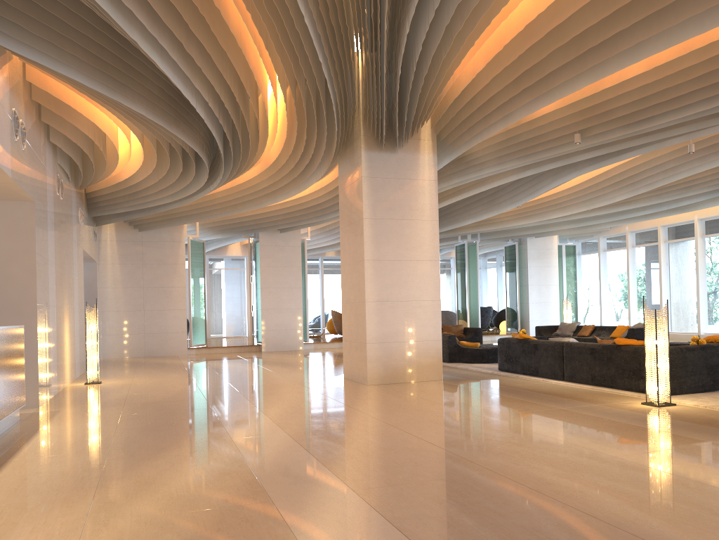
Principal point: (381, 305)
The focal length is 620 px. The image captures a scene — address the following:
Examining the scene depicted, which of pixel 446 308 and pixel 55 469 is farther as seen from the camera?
pixel 446 308

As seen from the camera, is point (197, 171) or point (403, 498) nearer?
point (403, 498)

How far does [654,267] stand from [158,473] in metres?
18.5

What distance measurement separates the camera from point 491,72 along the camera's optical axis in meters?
7.41

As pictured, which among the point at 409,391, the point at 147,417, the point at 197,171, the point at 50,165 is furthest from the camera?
the point at 197,171

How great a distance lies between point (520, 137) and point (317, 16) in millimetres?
5305

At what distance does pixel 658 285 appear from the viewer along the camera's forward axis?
1945 centimetres

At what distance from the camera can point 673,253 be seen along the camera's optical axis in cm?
1888

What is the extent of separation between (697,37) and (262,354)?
1324cm

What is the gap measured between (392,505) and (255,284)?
53.1ft

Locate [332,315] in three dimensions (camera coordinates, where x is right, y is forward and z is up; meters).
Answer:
(-1.73, 22.20, -0.33)

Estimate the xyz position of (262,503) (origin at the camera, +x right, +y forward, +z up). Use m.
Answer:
(-0.69, 3.64, -1.15)

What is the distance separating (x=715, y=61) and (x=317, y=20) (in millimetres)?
4652

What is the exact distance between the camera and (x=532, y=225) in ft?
60.0

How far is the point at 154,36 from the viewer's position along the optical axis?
18.1 ft

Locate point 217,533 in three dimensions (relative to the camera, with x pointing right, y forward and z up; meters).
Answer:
(-0.83, 3.15, -1.15)

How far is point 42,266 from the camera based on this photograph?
8.30m

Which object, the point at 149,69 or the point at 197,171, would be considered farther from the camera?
the point at 197,171

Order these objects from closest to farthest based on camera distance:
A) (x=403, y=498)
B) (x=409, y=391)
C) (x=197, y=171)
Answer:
(x=403, y=498)
(x=409, y=391)
(x=197, y=171)

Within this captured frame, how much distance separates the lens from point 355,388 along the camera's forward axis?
8.98 m

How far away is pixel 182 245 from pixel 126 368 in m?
5.17

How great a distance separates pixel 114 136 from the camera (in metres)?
10.2

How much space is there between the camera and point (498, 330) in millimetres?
25897
